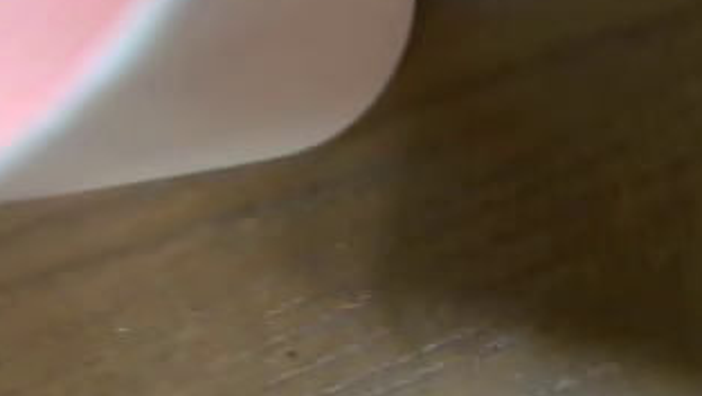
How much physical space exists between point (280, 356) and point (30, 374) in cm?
5.6

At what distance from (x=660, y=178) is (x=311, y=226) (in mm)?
62

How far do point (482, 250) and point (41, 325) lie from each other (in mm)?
93

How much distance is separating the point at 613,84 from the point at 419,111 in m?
0.034

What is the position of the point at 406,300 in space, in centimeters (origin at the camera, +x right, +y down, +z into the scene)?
(1.0, 1.9, 13.2)

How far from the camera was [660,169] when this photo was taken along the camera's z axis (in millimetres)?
118

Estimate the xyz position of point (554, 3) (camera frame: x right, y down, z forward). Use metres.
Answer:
(0.035, -0.033, 0.123)

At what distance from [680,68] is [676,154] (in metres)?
0.014

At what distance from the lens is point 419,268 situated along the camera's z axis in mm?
131

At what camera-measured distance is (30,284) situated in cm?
15.7

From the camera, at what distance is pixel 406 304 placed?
0.132 meters

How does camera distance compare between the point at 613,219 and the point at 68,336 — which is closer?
the point at 613,219

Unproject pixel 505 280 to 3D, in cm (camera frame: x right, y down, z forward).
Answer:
(2.7, 1.4, 12.6)

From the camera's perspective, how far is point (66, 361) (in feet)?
0.507

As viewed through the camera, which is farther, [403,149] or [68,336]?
[68,336]

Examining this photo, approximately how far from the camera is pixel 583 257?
12.1 centimetres

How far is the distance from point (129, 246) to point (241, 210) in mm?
25

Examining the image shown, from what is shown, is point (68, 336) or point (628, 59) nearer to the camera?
point (628, 59)

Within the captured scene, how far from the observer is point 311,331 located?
0.137 metres

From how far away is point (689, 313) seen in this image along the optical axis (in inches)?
4.56

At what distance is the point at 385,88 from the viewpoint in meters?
0.133
